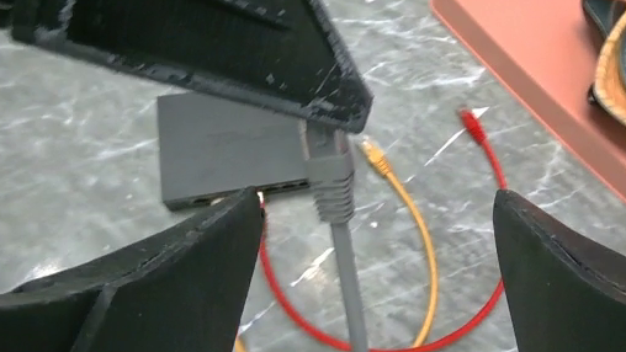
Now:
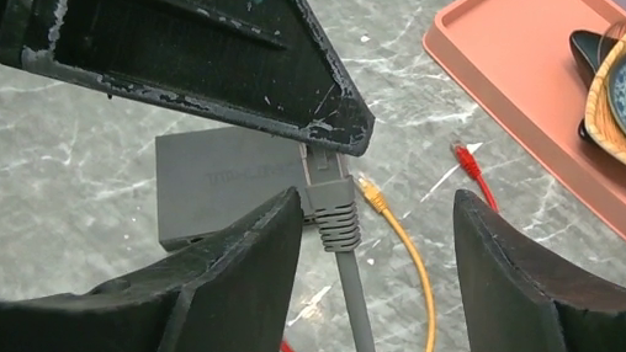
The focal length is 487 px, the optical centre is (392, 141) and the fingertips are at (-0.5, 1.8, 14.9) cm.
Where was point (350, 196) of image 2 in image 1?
[347, 171]
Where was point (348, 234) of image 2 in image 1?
[343, 207]
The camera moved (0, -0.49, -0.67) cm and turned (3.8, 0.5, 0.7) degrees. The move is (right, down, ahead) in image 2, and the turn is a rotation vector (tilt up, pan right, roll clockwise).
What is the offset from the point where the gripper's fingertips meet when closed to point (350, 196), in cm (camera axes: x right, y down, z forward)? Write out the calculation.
Same point in image 1: (347, 171)
Lens distortion: small
Without the rotation = (347, 171) rotated by (-3.8, -0.5, -0.7) degrees = (343, 204)
Parallax in y = 204 - 196 = 8 px, too small to triangulate
Estimated depth ~ 14.6 cm
Right of the camera = (x - centre x) * depth / focal length = (350 - 392) * 14.6 / 487 = -1.3 cm
Down from the camera = (y - centre y) * depth / focal length = (196 - 141) * 14.6 / 487 = 1.6 cm
From the fingertips = (right, down, depth) - fingertips = (-1.3, 1.6, 14.6) - (-0.5, 1.8, 14.9) = (-0.8, -0.2, -0.3) cm
Between the fingers? yes
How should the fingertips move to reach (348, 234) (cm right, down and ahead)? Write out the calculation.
Same point in image 1: (343, 207)
Lens distortion: small
Without the rotation = (343, 207) rotated by (-3.8, -0.5, -0.7) degrees = (339, 241)
Parallax in x = 339 - 348 = -9 px, too small to triangulate
Estimated depth ~ 14.8 cm
Right of the camera = (x - centre x) * depth / focal length = (348 - 392) * 14.8 / 487 = -1.3 cm
Down from the camera = (y - centre y) * depth / focal length = (234 - 141) * 14.8 / 487 = 2.8 cm
From the fingertips = (right, down, depth) - fingertips = (-1.3, 2.8, 14.8) - (-0.5, 1.8, 14.9) = (-0.8, 1.0, -0.1) cm
Between the fingers? yes
